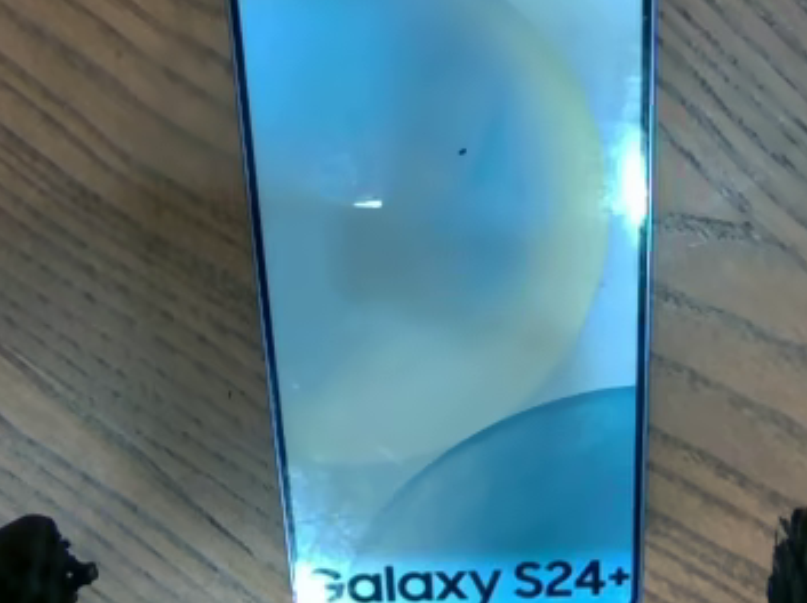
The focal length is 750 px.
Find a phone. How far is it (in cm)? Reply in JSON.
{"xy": [442, 7], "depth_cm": 13.1}
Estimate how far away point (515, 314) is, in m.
0.144
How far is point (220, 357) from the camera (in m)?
0.157
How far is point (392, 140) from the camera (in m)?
0.136
